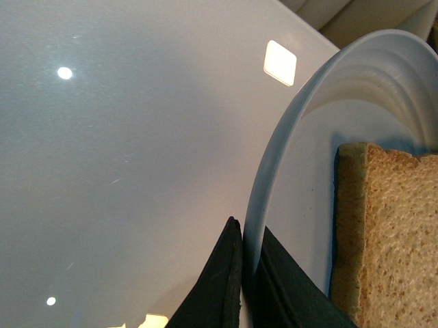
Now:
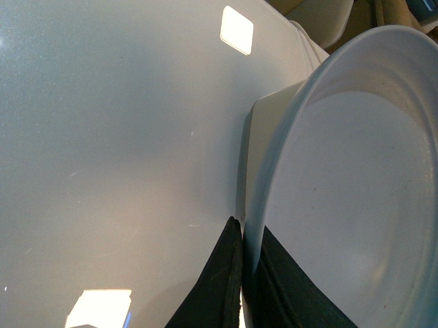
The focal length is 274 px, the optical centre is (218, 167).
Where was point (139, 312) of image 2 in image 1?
out of view
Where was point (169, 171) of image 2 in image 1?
hidden
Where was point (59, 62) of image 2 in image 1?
[178, 114]
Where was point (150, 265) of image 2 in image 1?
hidden
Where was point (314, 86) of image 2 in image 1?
moved
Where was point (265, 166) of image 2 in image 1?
moved
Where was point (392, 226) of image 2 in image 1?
out of view
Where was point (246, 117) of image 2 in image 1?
hidden
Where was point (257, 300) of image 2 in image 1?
on the gripper
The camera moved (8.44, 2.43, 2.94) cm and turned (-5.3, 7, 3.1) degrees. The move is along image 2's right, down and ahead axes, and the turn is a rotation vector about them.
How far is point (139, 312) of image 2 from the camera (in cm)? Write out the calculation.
In image 1: out of view, so can't triangulate
Depth by eye ~ 32.6 cm
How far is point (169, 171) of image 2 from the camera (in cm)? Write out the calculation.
In image 1: hidden, so can't triangulate
Depth by eye ~ 38.0 cm
